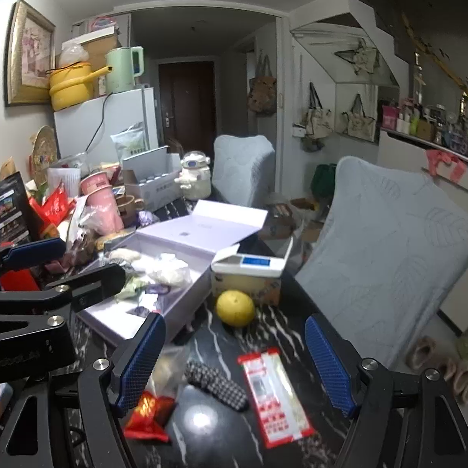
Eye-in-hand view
Prompt: What is the depth value of the yellow citrus fruit?
A. 0.120m
B. 0.330m
C. 0.199m
D. 0.546m
Response: B

Prompt: I'd like to know the width of the yellow citrus fruit.
A. 0.133m
B. 0.090m
C. 0.061m
Response: C

Prompt: I'd like the distance from the camera to the red-and-white sachet.
A. 0.248m
B. 0.506m
Response: A

Prompt: what is distance of the blue label to the camera
A. 0.729m
B. 0.194m
C. 0.376m
D. 0.100m
Response: C

